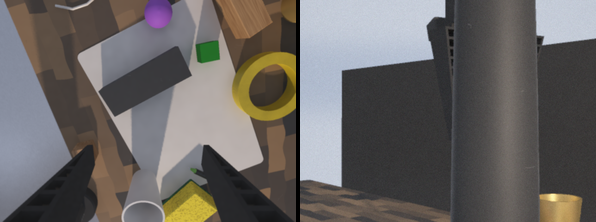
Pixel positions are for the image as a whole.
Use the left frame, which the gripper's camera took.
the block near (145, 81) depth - 12 inches
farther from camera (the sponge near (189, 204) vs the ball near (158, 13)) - the sponge
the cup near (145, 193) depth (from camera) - 12 inches
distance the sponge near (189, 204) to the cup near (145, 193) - 4 inches
